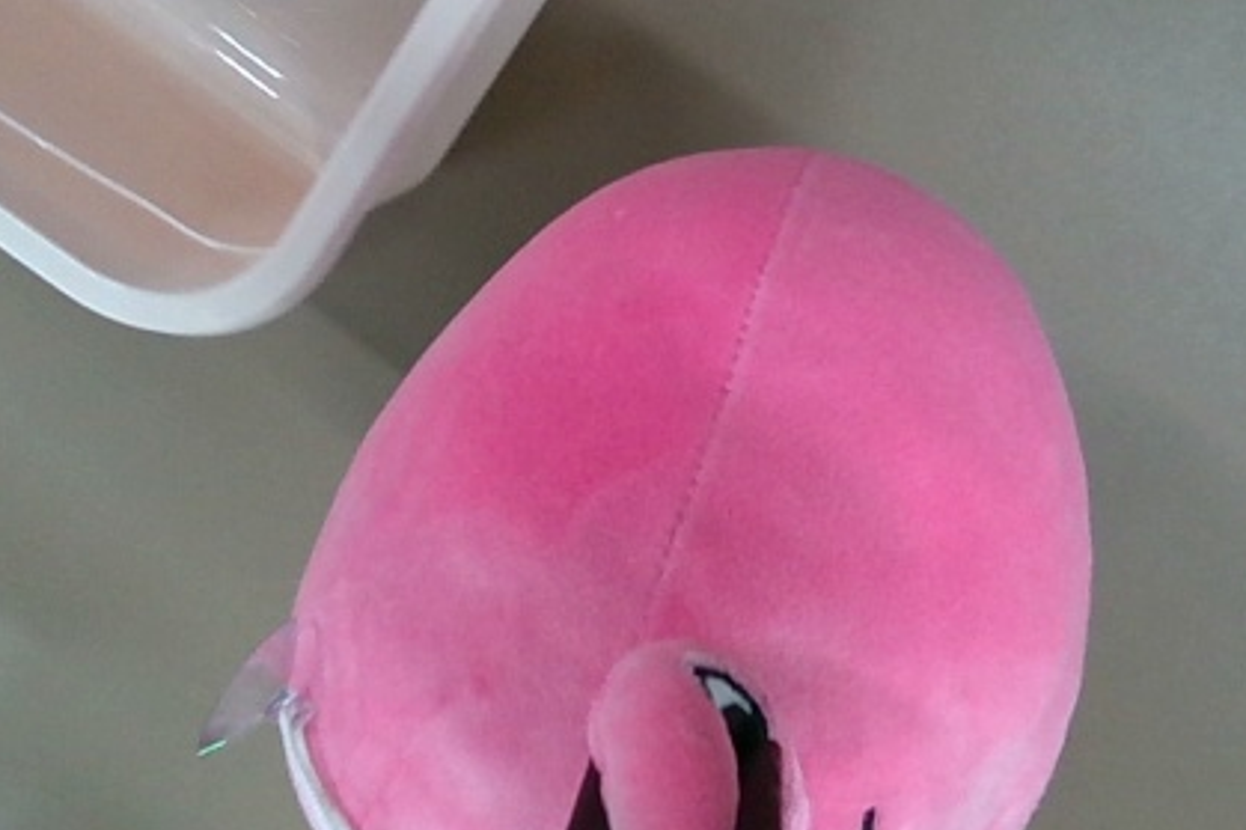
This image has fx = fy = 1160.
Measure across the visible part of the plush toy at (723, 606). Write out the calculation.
Physical size ≈ 13.9 cm
Opposite edges: (411, 372), (1020, 829)
Apparent size = √((1020 - 411)² + (829 - 372)²) = 761 px
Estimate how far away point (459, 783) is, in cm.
17.1
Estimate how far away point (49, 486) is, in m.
0.527
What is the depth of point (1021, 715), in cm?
19.9
